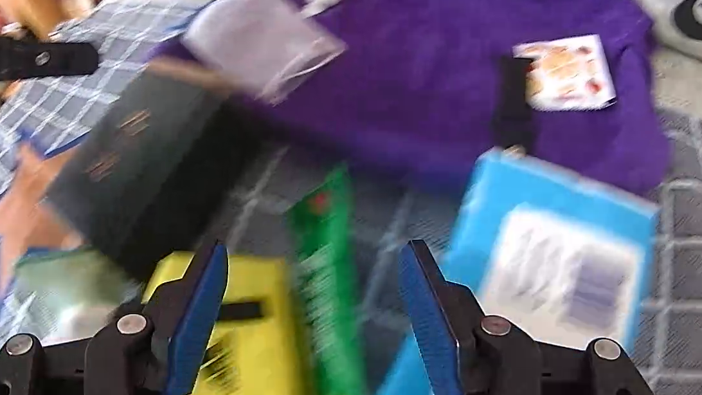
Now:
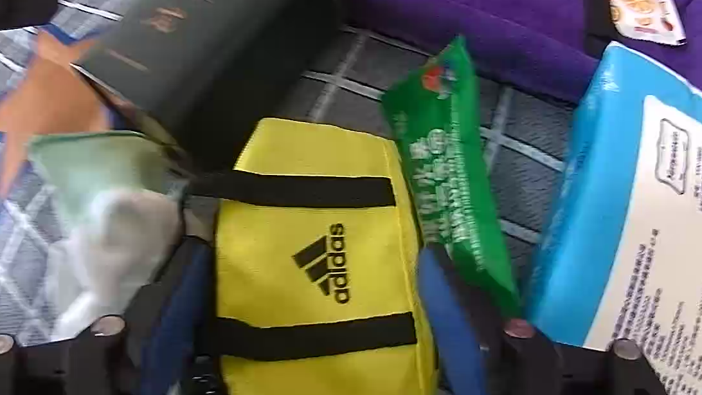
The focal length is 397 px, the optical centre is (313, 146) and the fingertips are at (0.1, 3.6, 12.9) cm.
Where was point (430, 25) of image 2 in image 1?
[328, 143]
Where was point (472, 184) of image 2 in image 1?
[335, 302]
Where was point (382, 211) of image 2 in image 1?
[262, 323]
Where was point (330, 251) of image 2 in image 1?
[223, 354]
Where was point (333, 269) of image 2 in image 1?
[221, 369]
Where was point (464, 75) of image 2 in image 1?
[340, 202]
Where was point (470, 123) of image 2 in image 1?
[343, 245]
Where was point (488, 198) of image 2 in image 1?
[348, 314]
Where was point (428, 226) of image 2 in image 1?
[308, 332]
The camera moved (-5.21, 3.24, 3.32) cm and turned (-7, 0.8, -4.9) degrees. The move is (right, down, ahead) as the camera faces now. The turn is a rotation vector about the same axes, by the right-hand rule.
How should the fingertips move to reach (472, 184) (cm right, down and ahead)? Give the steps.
Same point in image 1: (335, 302)
Lens distortion: small
With the camera's turn undone = (335, 302) rotated by (7, -0.8, 4.9) degrees = (318, 249)
Parallax in x = 318 - 472 = -154 px
Pixels from centre = 318 - 313 = 5 px
Depth = (focal length * move right - pixels from centre * move ahead) / parallax = (397 * (-5.21) - 5 * 3.32) / (-154) = (-2068.37 - 16.6) / (-154) = -2084.97 / (-154) = 13.5 cm
Right of the camera ~ 5.8 cm
Down from the camera ~ 1.4 cm
From the fingertips = (right, down, depth) - fingertips = (5.8, 1.4, 13.5) - (0.1, 3.6, 12.9) = (5.7, -2.2, 0.6) cm
Would closing now pinch that exact spot? no
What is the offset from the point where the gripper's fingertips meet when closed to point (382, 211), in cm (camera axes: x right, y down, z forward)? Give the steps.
Same point in image 1: (262, 323)
Lens distortion: noticeable, but triangulation still works here
With the camera's turn undone = (262, 323) rotated by (7, -0.8, 4.9) degrees = (246, 263)
Parallax in x = 246 - 382 = -136 px
Pixels from centre = 246 - 313 = -67 px
Depth = (focal length * move right - pixels from centre * move ahead) / parallax = (397 * (-5.21) - (-67) * 3.32) / (-136) = (-2068.37 - (-222.44)) / (-136) = -1845.93 / (-136) = 13.6 cm
Right of the camera = (x - centre x) * depth / focal length = (382 - 313) * 13.6 / 397 = 2.4 cm
Down from the camera = (y - centre y) * depth / focal length = (211 - 146) * 13.6 / 397 = 2.2 cm
From the fingertips = (right, down, depth) - fingertips = (2.4, 2.2, 13.6) - (0.1, 3.6, 12.9) = (2.3, -1.4, 0.7) cm
Would closing now pinch that exact spot? maybe
